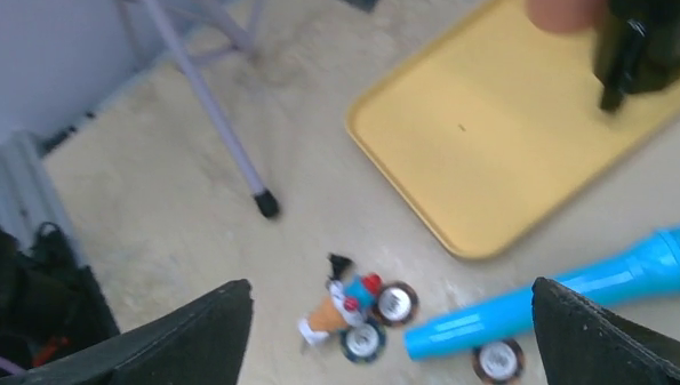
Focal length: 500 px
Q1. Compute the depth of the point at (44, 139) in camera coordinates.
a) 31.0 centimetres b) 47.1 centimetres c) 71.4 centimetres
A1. c

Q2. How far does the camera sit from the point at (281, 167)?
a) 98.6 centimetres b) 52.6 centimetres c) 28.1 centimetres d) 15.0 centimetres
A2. b

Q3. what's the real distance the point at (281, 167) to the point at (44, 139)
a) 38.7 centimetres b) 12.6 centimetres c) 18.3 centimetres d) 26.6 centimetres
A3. a

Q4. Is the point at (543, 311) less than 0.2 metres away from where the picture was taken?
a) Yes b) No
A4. a

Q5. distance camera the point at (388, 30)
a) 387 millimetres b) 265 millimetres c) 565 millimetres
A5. c

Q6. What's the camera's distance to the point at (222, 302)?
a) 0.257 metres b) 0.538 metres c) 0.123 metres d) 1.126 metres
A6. c

